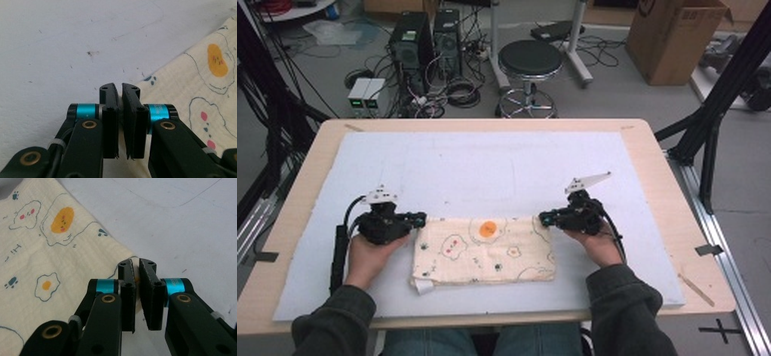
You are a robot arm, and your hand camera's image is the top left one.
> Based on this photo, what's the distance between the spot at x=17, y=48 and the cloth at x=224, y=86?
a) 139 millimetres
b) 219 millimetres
b
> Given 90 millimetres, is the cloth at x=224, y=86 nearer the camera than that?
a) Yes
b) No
b
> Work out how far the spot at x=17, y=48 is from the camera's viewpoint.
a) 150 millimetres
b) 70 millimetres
a
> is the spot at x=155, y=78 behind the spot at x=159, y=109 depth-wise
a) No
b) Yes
b
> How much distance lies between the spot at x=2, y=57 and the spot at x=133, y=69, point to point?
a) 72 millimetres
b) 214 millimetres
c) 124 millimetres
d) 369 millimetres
c
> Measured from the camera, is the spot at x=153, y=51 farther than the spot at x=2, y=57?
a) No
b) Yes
b
